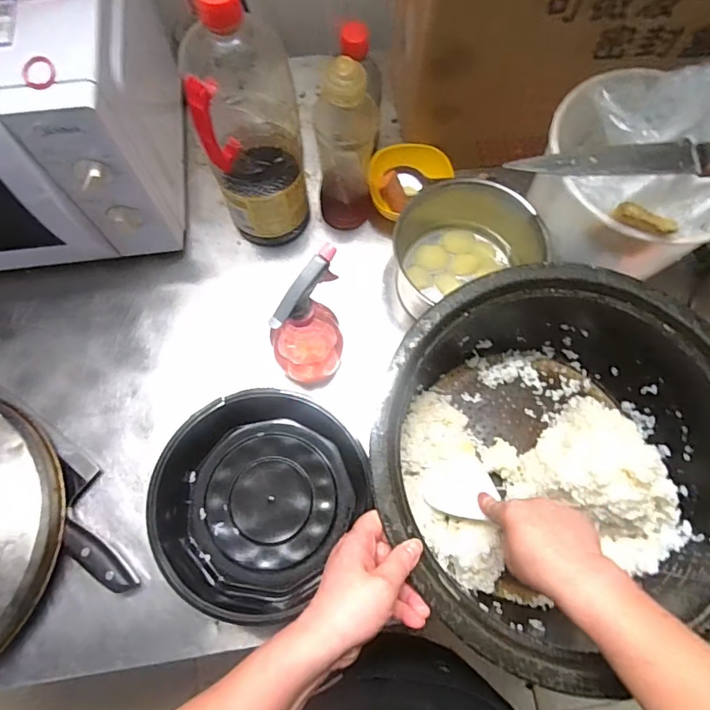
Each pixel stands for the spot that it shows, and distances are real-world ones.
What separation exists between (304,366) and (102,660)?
0.369 m

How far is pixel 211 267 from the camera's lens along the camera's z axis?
649mm

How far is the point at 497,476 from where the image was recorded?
544mm

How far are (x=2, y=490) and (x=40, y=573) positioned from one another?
0.311 ft

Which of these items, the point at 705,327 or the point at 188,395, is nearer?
the point at 705,327

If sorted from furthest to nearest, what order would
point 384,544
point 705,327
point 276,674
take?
point 705,327, point 384,544, point 276,674

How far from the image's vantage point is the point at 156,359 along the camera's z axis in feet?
2.004

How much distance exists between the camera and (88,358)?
607mm

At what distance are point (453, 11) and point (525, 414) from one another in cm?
43.2

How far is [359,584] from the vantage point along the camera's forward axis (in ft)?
1.185

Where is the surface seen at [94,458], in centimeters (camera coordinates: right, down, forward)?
(-30.0, 11.9, 56.7)

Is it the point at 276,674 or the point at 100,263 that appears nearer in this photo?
the point at 276,674

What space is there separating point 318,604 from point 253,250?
458 mm

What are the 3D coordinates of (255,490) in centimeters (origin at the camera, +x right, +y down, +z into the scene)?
(-11.3, 15.4, 55.9)

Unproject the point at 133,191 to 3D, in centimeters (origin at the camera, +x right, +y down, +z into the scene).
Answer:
(-23.7, -17.4, 52.7)

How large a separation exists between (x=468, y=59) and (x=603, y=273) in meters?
0.280

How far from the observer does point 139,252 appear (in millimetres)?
612

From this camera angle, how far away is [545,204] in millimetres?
552

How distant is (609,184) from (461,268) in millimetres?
193

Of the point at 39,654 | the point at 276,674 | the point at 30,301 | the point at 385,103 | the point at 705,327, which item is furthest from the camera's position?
the point at 385,103

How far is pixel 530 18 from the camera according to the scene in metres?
0.509

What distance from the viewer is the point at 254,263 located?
2.178 feet

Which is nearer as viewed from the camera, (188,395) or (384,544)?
(384,544)
